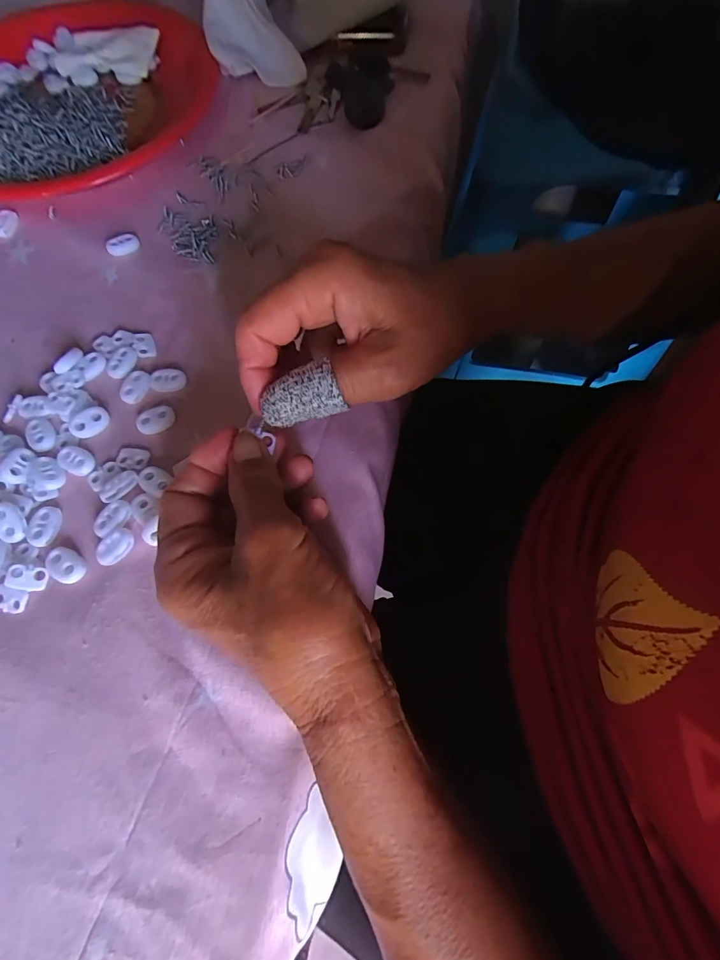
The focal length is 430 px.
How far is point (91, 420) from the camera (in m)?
0.257
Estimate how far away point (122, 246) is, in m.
0.306
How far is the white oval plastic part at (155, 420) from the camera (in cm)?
26.1
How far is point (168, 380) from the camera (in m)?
0.269
